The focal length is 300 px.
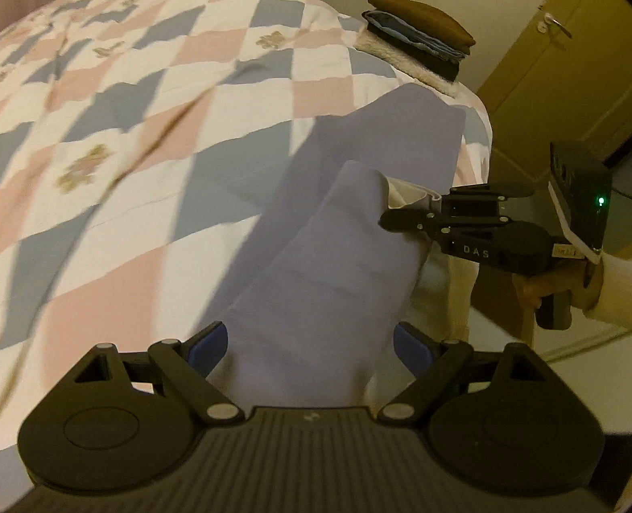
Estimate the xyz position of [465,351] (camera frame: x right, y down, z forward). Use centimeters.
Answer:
(4.8, 3.1, 8.5)

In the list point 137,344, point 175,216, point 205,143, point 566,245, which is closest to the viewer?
point 566,245

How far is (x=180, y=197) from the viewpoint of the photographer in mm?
302

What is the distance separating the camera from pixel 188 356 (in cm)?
9.7

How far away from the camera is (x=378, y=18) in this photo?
0.52 meters

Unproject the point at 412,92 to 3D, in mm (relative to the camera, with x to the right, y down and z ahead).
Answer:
(190, -319, 501)

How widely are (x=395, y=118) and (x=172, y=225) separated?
369 millimetres

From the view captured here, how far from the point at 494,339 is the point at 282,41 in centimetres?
127.1

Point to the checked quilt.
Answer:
[155, 166]

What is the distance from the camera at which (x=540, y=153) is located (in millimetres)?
1243

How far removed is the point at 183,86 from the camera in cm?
38.3

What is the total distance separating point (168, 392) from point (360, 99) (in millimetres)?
543

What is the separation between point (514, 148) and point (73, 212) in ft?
5.86

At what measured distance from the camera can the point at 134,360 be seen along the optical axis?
7.8 centimetres

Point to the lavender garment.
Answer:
(329,254)

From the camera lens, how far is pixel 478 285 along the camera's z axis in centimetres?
115.7

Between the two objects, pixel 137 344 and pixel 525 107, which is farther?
pixel 525 107

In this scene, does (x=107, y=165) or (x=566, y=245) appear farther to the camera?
(x=107, y=165)

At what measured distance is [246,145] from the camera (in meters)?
0.35
